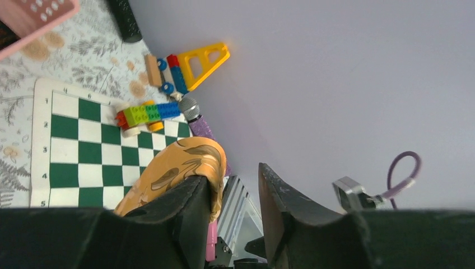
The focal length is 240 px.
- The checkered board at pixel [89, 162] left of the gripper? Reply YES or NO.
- YES.
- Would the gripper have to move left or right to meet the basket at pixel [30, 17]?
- Left.
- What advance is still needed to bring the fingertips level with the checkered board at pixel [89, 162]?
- 13.2 centimetres.
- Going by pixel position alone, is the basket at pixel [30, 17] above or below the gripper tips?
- Above.
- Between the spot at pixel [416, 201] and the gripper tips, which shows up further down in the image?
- The spot at pixel [416, 201].
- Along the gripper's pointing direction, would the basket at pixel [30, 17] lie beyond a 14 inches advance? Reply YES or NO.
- NO.
